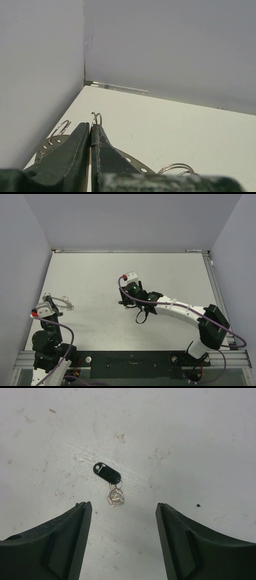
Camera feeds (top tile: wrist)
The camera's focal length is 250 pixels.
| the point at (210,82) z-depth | 74.6 centimetres |
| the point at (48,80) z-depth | 57.1 centimetres |
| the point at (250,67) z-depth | 69.9 centimetres |
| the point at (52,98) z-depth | 61.3 centimetres |
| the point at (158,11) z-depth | 66.7 centimetres |
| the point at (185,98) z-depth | 79.4 centimetres |
